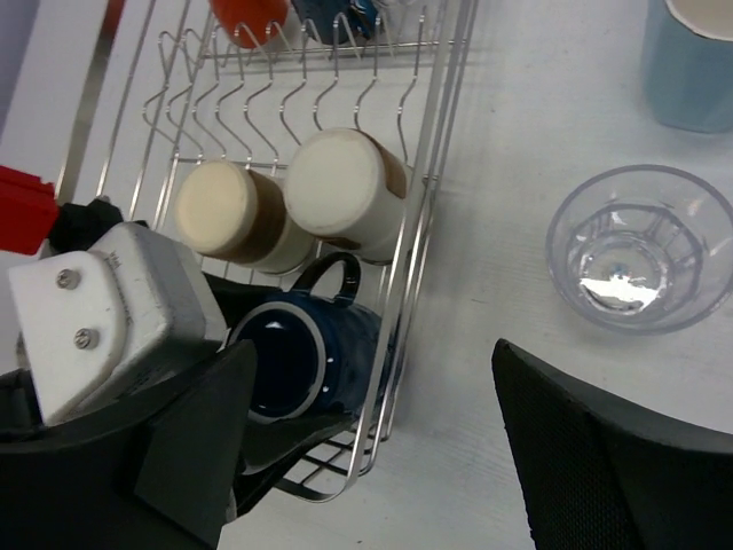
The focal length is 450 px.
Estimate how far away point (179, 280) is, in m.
0.12
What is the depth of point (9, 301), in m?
0.56
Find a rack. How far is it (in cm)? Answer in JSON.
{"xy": [218, 100], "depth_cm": 45.2}
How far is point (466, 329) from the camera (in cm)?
32.5
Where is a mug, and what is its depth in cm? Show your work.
Position in the image: (314, 343)
Edges: (291, 289), (329, 413)
Size in the image = √((329 - 291)² + (413 - 289)²) = 130 px
Actual size ≈ 7.6 cm
Depth = focal length × actual size / size in the image = 450 × 7.6 / 130 = 26.3 cm
